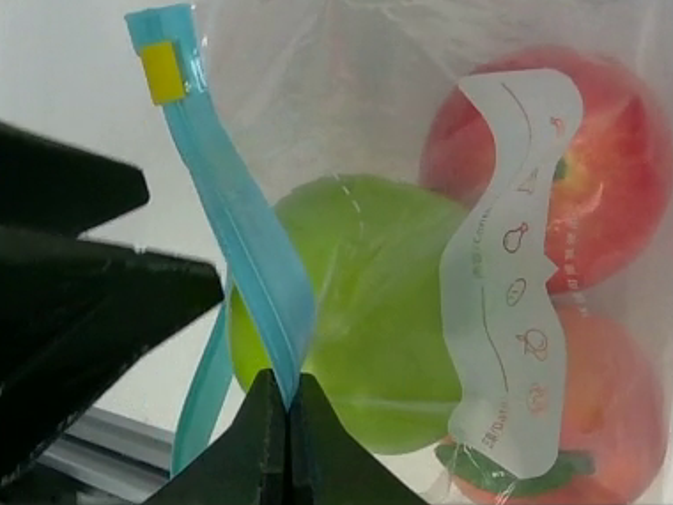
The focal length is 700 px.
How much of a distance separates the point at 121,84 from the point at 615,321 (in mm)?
282

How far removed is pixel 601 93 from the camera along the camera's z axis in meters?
0.257

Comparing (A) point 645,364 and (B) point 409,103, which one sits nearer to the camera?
(A) point 645,364

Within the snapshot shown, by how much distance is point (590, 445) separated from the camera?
26.9 cm

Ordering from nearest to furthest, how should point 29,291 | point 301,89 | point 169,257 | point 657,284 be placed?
1. point 29,291
2. point 169,257
3. point 657,284
4. point 301,89

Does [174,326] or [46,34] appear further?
[46,34]

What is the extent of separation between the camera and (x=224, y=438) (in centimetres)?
10.2

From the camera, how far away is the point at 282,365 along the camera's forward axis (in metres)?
0.129

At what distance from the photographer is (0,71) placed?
0.436 m

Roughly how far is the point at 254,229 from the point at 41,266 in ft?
0.145

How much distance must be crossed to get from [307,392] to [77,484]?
364mm

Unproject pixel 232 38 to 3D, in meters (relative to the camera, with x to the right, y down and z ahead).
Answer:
(-0.052, -0.106, 0.348)

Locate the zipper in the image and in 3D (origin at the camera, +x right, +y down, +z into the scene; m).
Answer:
(250, 247), at (-0.017, -0.001, 0.139)

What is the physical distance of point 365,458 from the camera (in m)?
0.095

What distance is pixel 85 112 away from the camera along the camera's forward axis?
0.402 m

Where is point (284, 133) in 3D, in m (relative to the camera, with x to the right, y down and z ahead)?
(-0.026, -0.057, 0.340)

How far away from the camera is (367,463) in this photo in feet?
0.305

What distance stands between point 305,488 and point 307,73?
27.3cm
